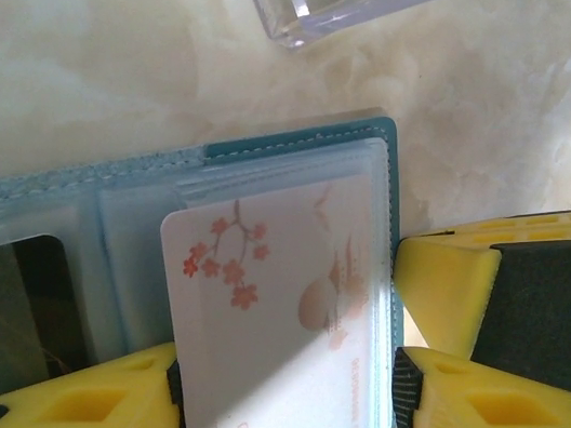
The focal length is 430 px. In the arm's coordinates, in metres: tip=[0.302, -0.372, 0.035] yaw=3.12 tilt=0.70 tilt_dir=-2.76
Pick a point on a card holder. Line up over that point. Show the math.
Card holder: at (104, 211)
Going straight down, the gripper lands at: (284, 356)
Error right in the picture ~ -0.034 m
Error up in the picture ~ 0.036 m
Picture right, in the arm's axes = (cos(yaw), sin(yaw)) = (cos(3.12), sin(3.12)) = (-1.000, 0.022)
Picture up, in the arm's axes = (-sin(yaw), cos(yaw)) = (-0.022, -1.000)
Move = error right * picture right + error up * picture up = -0.034 * (-1.000, 0.022) + 0.036 * (-0.022, -1.000) = (0.033, -0.037) m
Target = tip + move = (0.302, -0.372) + (0.033, -0.037) = (0.335, -0.409) m
Distance to move = sqrt(0.033**2 + (-0.037)**2) = 0.050 m
Lined up already (within 0.02 m)? 0.050 >= 0.02, so no
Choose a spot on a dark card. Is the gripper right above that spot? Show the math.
Dark card: at (21, 338)
Going straight down, the gripper lands at: (284, 356)
Error right in the picture ~ -0.049 m
Error up in the picture ~ 0.015 m
Picture right, in the arm's axes = (cos(yaw), sin(yaw)) = (cos(3.12), sin(3.12)) = (-1.000, 0.022)
Picture up, in the arm's axes = (-sin(yaw), cos(yaw)) = (-0.022, -1.000)
Move = error right * picture right + error up * picture up = -0.049 * (-1.000, 0.022) + 0.015 * (-0.022, -1.000) = (0.049, -0.016) m
Target = tip + move = (0.302, -0.372) + (0.049, -0.016) = (0.351, -0.388) m
Distance to move = sqrt(0.049**2 + (-0.016)**2) = 0.052 m
Lined up (within 0.02 m)? 0.052 >= 0.02, so no
